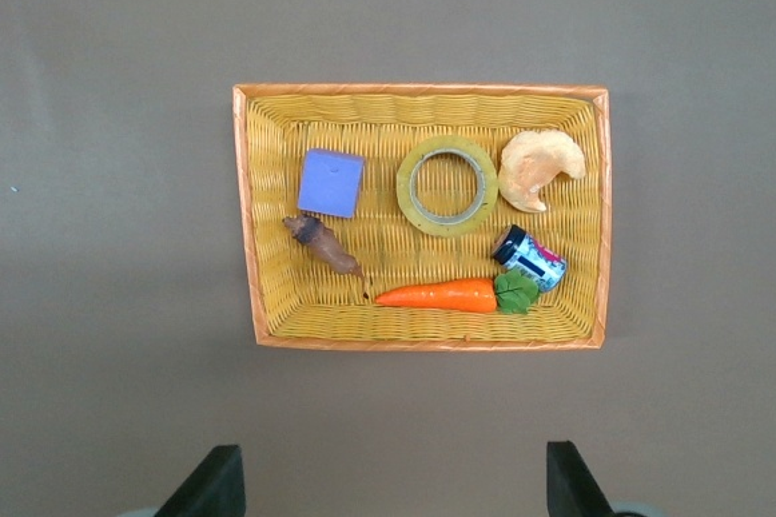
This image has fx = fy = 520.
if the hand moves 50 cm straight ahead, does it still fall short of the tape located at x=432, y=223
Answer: No
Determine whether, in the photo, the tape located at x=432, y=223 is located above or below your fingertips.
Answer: Above
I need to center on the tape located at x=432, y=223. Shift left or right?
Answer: right
